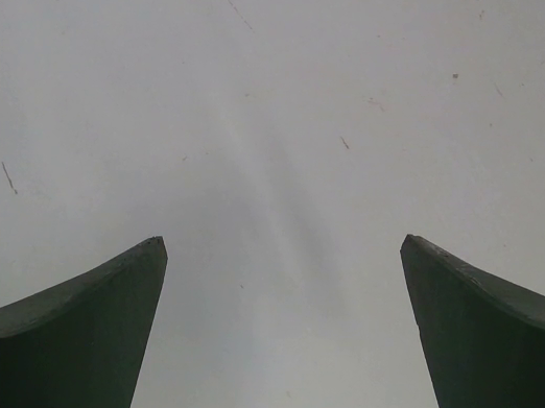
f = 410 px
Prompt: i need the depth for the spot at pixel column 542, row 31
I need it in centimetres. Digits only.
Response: 32.8

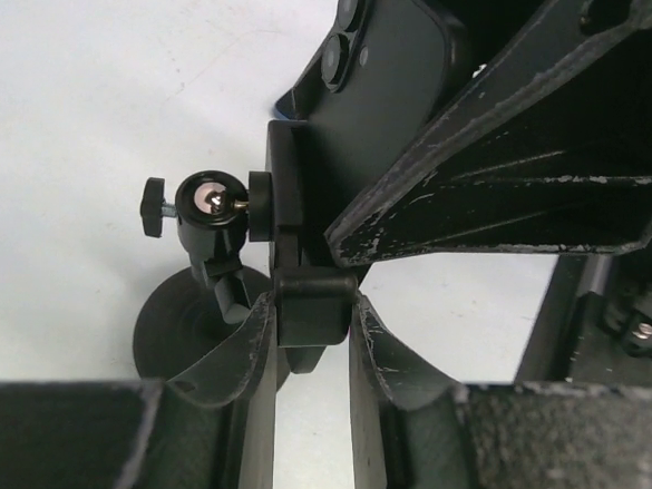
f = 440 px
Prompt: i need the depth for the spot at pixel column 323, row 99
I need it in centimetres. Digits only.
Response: 16.5

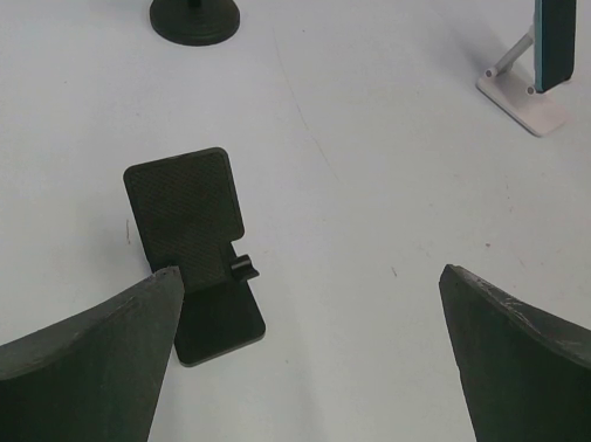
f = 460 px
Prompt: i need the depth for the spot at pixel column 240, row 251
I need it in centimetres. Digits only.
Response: 41.5

